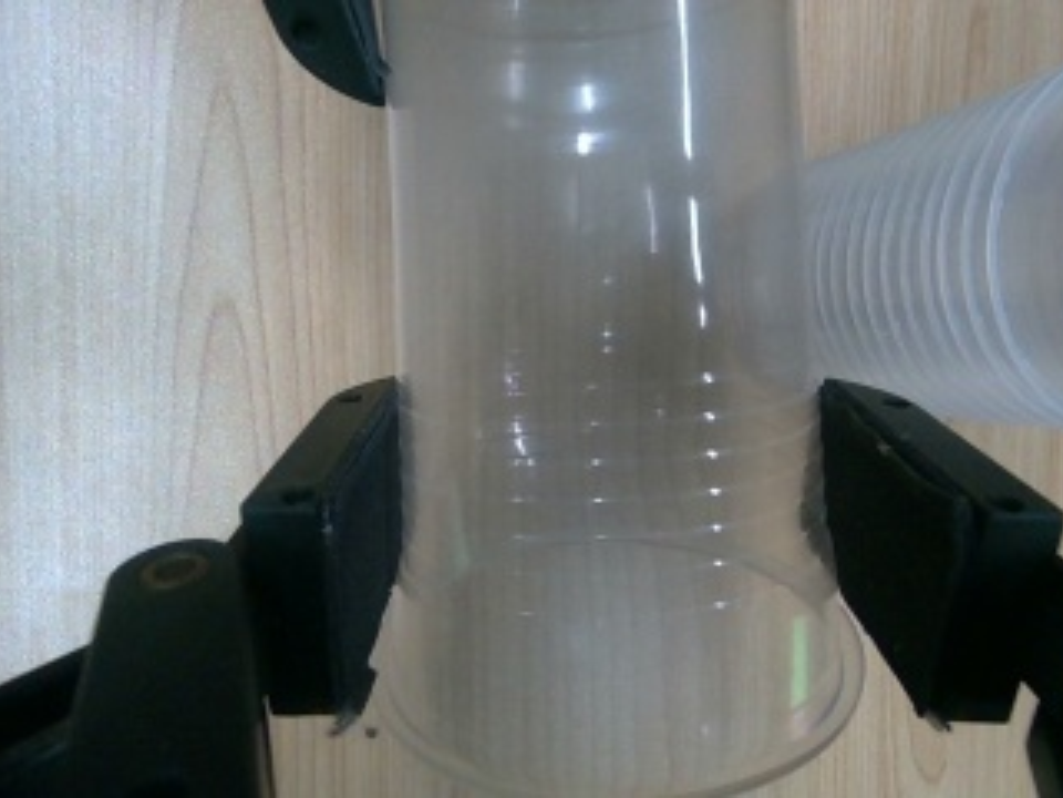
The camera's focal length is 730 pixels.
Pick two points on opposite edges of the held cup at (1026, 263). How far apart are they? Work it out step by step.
Physical size: about 6.2 cm
Edge pixels: (1026, 84), (1026, 420)
Apparent size = 420 - 84 = 336 px
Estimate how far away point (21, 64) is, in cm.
15.6
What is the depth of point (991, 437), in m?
0.244
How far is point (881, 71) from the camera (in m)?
0.220
